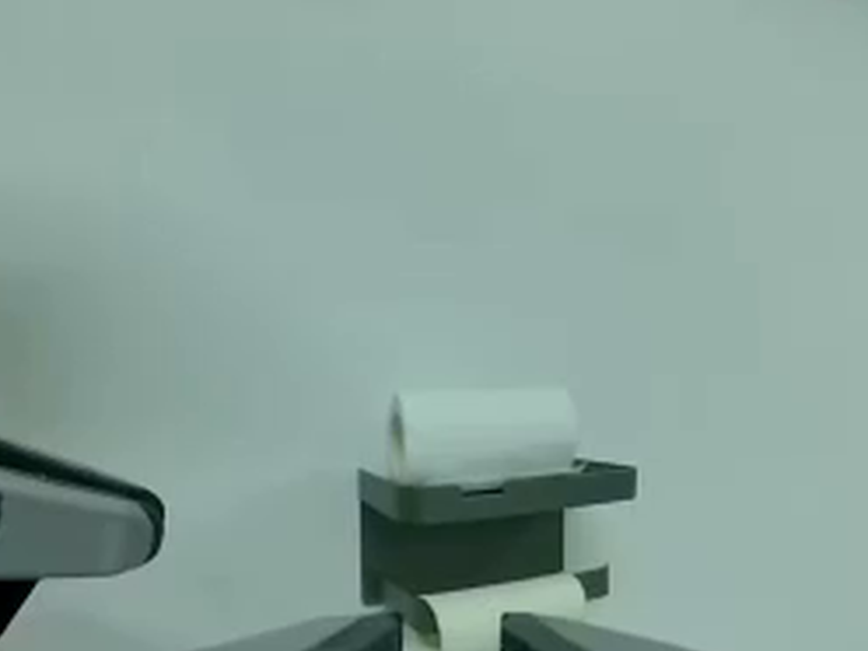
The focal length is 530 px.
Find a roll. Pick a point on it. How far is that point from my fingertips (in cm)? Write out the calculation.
Where the fingertips would meet: at (422, 611), depth ≈ 10.7 cm
Roll: at (484, 432), depth ≈ 29.9 cm
Ahead = object depth − fingertip depth = 29.9 − 10.7 = 19.2 cm
Right of the fingertips ≈ 2.4 cm
Down from the fingertips ≈ -1.4 cm
Distance = √(ahead² + right² + down²) = √(19.2² + 2.4² + (-1.4)²) = 19.4 cm
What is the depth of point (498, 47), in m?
0.415
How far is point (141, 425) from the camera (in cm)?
29.3
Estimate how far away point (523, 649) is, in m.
0.095
